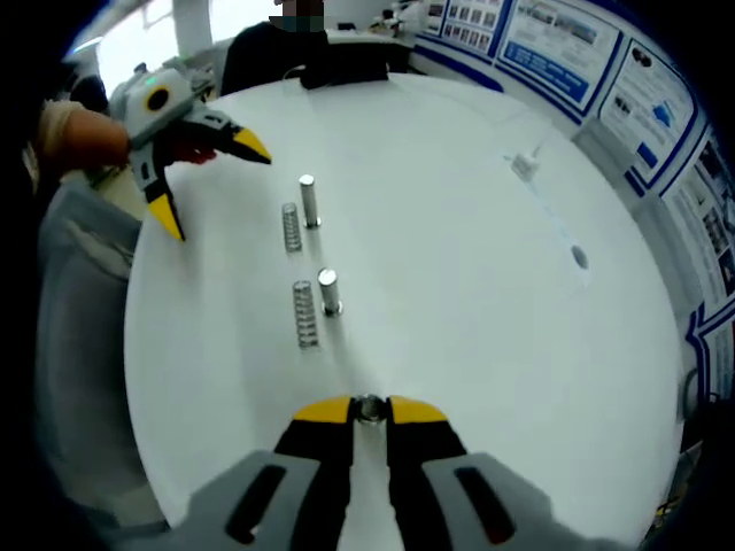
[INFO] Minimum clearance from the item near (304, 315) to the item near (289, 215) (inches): 1.3
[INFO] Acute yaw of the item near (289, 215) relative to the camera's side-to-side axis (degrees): 74
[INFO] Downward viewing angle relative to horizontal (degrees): 62
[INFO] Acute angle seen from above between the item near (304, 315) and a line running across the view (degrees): 78
